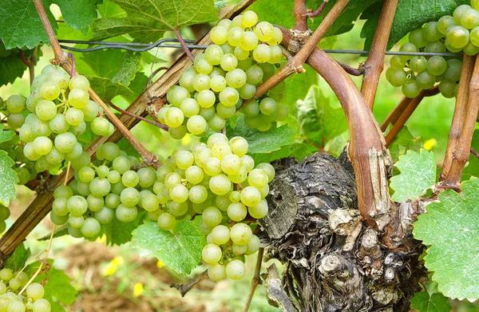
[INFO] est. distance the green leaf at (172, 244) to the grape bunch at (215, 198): 4.5 cm
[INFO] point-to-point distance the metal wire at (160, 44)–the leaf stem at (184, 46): 4.7 cm
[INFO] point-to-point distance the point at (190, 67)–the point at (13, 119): 14.0 cm
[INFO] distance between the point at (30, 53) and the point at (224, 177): 24.1 cm
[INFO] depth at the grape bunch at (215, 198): 59.3 cm
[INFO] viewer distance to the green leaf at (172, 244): 58.7 cm
